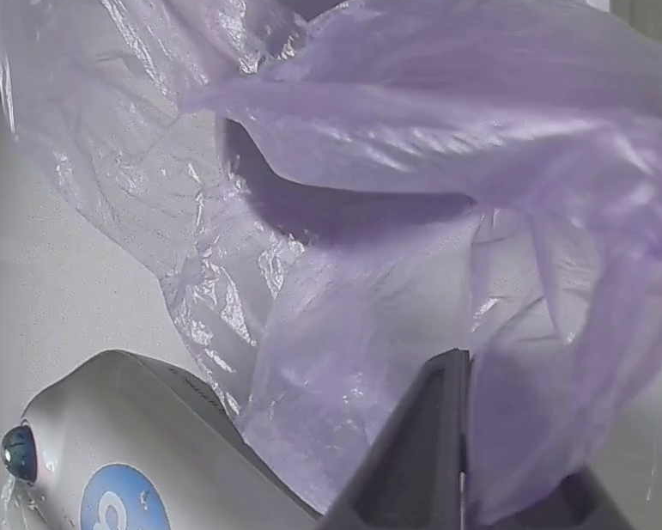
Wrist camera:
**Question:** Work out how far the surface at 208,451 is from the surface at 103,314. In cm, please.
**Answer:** About 65.5 cm.

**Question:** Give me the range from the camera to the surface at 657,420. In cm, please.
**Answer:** About 28.6 cm.

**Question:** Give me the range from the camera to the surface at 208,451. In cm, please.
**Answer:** About 25.9 cm.

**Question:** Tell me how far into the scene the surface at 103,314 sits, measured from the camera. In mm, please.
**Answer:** About 820 mm.

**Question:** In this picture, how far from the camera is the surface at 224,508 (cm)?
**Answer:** About 22.9 cm.

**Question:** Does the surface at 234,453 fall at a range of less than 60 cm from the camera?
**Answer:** Yes.

